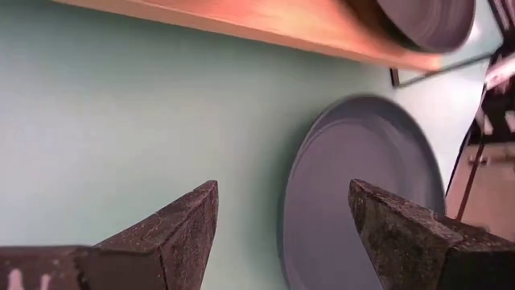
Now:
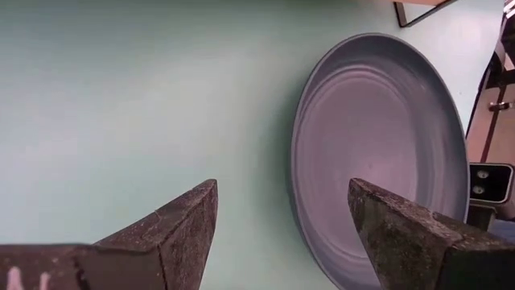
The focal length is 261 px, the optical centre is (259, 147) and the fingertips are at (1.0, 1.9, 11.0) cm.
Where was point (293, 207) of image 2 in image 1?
[279, 246]
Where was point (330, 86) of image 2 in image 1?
[328, 134]
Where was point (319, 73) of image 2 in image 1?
[321, 121]
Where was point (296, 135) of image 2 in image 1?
[294, 168]
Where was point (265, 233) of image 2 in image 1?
[251, 274]
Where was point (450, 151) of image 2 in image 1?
[430, 203]
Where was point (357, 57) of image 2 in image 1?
[354, 112]
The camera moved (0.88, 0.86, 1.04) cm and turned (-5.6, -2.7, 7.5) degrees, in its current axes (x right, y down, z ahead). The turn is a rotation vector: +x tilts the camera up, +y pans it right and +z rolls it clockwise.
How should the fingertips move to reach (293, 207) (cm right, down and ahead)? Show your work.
Same point in image 1: (279, 246)
Lens distortion: small
Corrected for the turn = (279, 246) rotated by (5.6, 2.7, -7.5) degrees = (301, 214)
Parallax in x = 301 - 293 = 8 px, too small to triangulate
Depth ≈ 15.6 cm
Right of the camera = (x - centre x) × depth / focal length = (293 - 259) × 15.6 / 261 = 2.0 cm
Down from the camera = (y - centre y) × depth / focal length = (207 - 147) × 15.6 / 261 = 3.6 cm
Offset = (right, down, depth) - fingertips = (2.0, 3.6, 15.6) - (1.0, 1.9, 11.0) = (1.0, 1.7, 4.6) cm
Between the fingers? no
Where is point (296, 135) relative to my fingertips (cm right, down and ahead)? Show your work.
Same point in image 1: (294, 168)
Lens distortion: small
Corrected for the turn = (294, 168) rotated by (5.6, 2.7, -7.5) degrees = (307, 137)
Parallax in x = 307 - 296 = 11 px
Pixels from centre = 307 - 259 = 48 px
Depth = (focal length × move right - pixels from centre × move ahead) / parallax = (261 × 0.88 - 48 × 1.04) / 11 = (229.68 - 49.92) / 11 = 179.76 / 11 = 16.3 cm
Right of the camera = (x - centre x) × depth / focal length = (296 - 259) × 16.3 / 261 = 2.3 cm
Down from the camera = (y - centre y) × depth / focal length = (135 - 147) × 16.3 / 261 = -0.7 cm
Offset = (right, down, depth) - fingertips = (2.3, -0.7, 16.3) - (1.0, 1.9, 11.0) = (1.3, -2.6, 5.3) cm
Between the fingers? no
